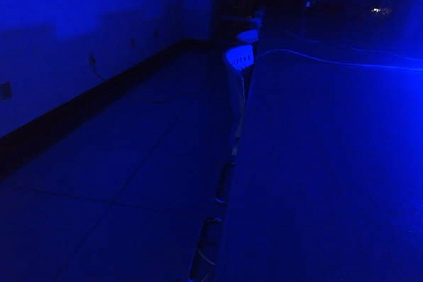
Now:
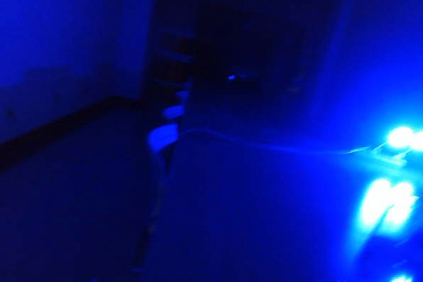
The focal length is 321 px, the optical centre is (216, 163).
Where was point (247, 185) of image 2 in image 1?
[339, 103]
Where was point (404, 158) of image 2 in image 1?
out of view
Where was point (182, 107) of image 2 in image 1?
[257, 32]
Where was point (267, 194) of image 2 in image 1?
[365, 110]
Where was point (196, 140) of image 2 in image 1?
[275, 62]
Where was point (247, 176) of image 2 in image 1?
[338, 94]
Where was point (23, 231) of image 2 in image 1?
[114, 166]
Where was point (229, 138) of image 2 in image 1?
[312, 59]
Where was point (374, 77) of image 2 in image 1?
out of view
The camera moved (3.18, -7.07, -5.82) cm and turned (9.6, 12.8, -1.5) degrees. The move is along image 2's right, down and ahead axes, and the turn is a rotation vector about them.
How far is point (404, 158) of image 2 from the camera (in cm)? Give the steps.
In image 1: out of view, so can't triangulate
Depth ≈ 191.0 cm
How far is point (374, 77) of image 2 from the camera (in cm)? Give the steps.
In image 1: out of view, so can't triangulate
Depth ≈ 199.5 cm
